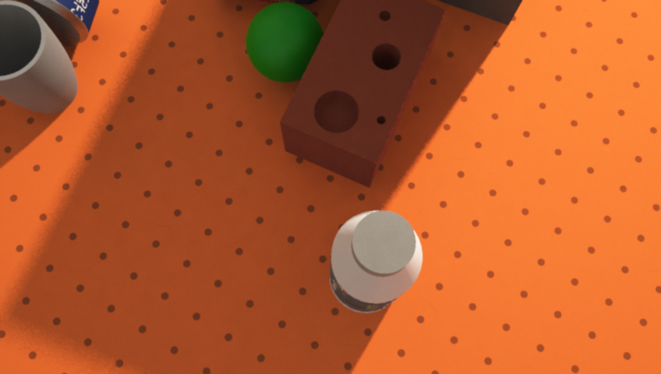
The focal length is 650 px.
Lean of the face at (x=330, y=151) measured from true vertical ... 0 degrees
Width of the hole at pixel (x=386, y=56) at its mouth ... 1.9 centimeters
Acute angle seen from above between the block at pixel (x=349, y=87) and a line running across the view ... 66 degrees
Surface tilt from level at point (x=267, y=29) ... 23 degrees
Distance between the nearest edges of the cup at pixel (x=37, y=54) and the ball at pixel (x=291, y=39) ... 12.0 centimeters
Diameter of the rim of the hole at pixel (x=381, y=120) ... 0.6 centimeters
